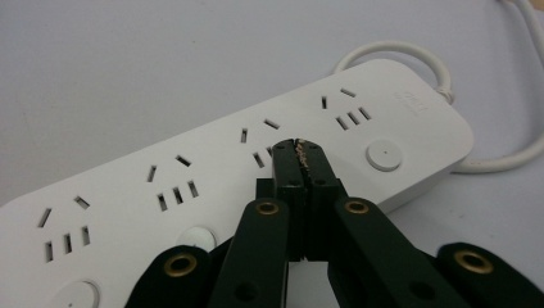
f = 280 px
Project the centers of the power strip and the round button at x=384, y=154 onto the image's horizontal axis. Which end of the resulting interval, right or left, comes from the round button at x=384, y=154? right
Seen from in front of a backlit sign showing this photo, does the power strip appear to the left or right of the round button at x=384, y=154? left
